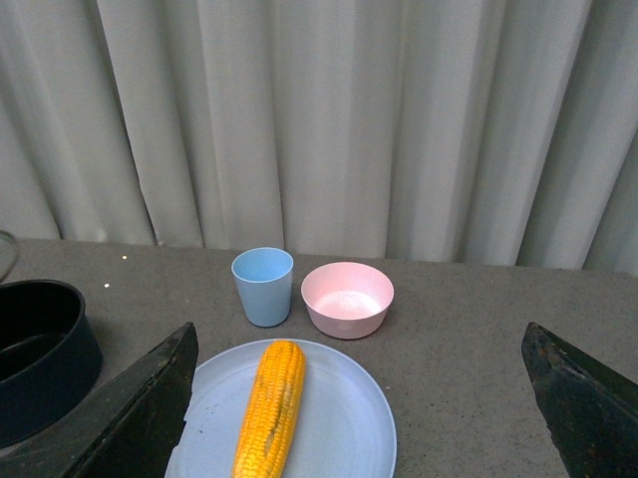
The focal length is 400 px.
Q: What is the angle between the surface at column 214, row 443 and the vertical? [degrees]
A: roughly 86°
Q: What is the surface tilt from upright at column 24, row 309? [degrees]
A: roughly 1°
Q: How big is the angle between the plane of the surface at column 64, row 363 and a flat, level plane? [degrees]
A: roughly 85°
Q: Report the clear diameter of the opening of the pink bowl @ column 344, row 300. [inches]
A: roughly 4.3 inches
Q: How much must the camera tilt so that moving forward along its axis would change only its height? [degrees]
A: roughly 60°
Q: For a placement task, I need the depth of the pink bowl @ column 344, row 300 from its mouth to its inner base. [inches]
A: roughly 1.6 inches
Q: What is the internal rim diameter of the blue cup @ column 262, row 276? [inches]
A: roughly 2.7 inches
